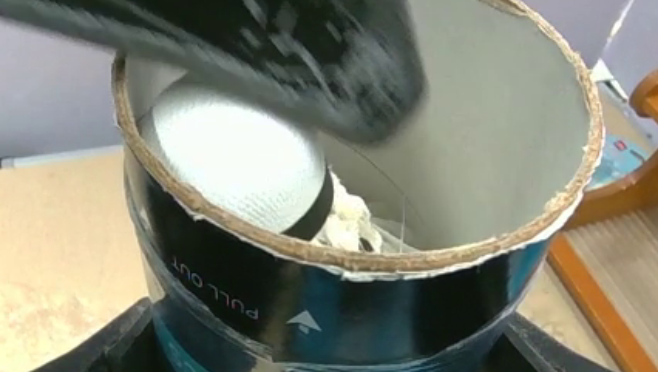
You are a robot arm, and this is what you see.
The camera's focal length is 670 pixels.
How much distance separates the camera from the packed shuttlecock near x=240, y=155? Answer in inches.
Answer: Close to 3.6 in.
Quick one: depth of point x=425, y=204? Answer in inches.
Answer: Depth: 5.1 in.
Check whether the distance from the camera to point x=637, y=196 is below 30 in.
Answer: yes
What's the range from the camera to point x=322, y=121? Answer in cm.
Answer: About 8.7 cm from the camera.
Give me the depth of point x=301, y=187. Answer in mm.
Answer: Around 93 mm.
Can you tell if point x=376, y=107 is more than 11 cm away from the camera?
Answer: no
